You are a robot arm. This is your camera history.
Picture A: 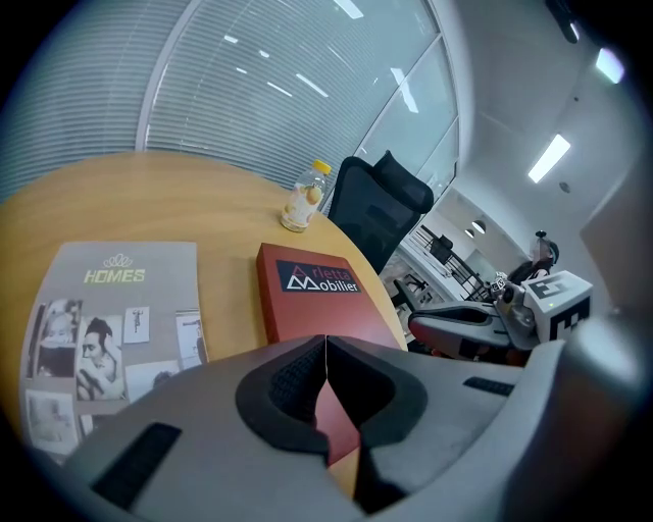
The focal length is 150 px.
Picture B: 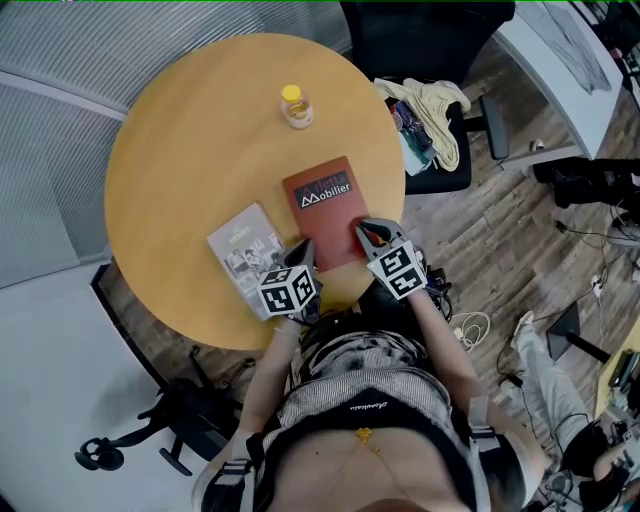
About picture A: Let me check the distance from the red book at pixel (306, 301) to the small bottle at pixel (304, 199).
Straight line: 8.8 in.
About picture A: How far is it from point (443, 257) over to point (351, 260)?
About 113.7 in.
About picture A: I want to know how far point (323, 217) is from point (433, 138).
approx 68.4 in
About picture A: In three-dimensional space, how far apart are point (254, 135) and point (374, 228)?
Just about 27.8 in.
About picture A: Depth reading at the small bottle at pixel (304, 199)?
I'd estimate 12.1 in.
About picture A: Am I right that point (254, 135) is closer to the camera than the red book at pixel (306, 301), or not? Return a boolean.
false
